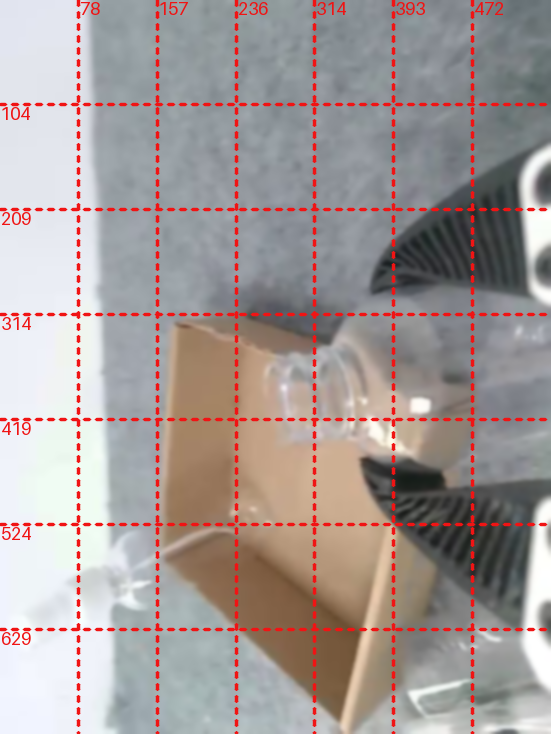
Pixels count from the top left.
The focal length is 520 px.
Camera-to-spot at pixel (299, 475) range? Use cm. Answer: The camera is 30.4cm from the spot at pixel (299, 475).
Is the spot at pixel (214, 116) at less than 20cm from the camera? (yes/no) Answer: No.
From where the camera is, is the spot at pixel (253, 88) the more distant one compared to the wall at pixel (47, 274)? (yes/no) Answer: No.
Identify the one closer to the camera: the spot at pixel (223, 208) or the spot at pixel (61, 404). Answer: The spot at pixel (223, 208) is closest.
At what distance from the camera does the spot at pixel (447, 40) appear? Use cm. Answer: 21.7cm.
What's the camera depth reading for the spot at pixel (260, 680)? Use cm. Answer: It's roughly 35.3cm from the lens.
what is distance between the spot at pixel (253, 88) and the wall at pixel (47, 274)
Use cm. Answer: Looks like 21.6cm.
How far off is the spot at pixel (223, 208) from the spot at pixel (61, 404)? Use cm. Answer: About 22.1cm apart.
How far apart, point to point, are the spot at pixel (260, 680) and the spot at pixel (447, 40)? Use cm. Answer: It comes to 38.7cm.
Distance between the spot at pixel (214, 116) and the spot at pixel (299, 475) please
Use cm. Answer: Best guess: 22.2cm.
